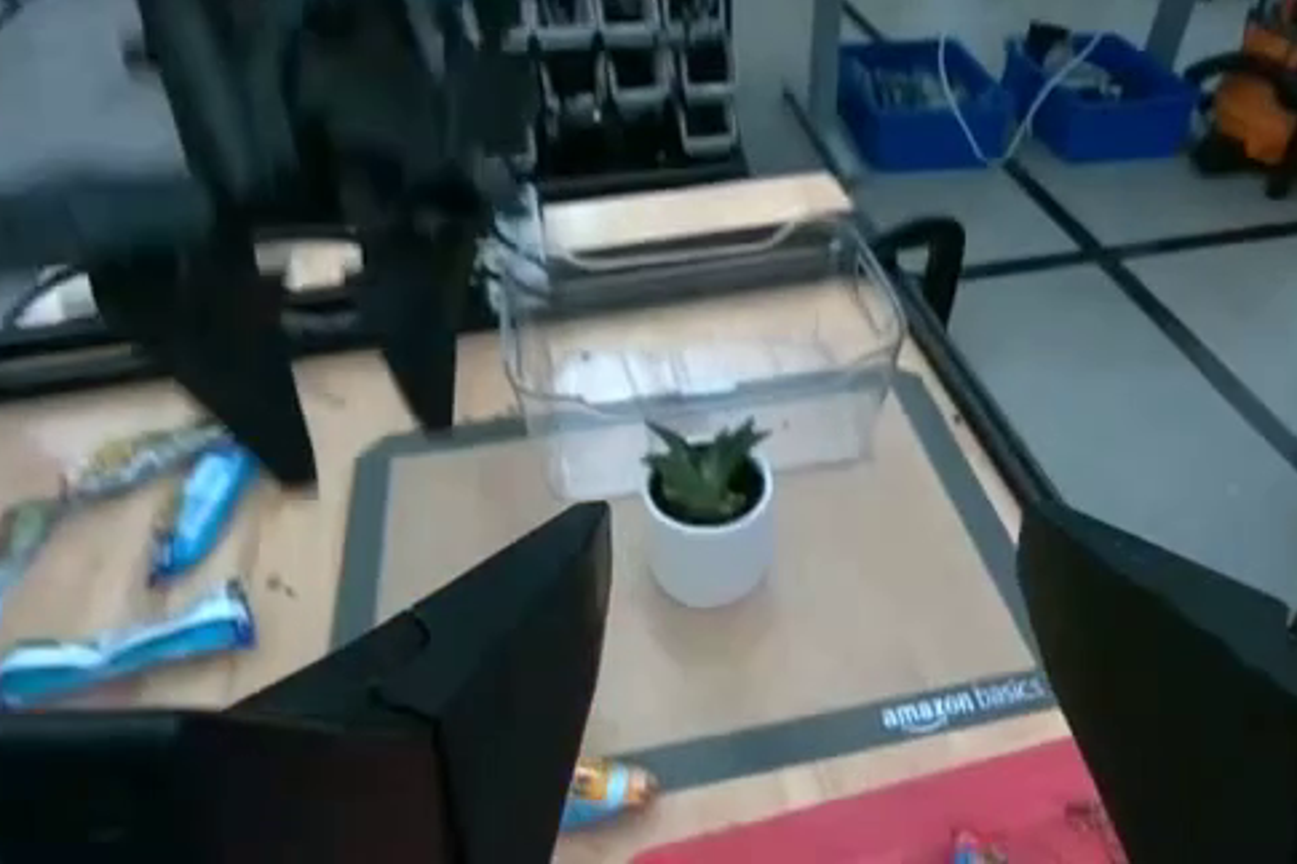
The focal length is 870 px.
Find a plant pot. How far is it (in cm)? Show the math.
Pixel: (710, 560)
Endpoints: (649, 551), (771, 523)
Size in pixels = √((771 - 649)² + (551 - 523)²) = 125 px
True size ≈ 7.3 cm
Depth = focal length × true size / size in pixels = 870 × 7.3 / 125 = 50.8 cm
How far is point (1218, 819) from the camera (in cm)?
7.0
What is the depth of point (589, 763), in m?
0.42
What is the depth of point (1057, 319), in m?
2.10
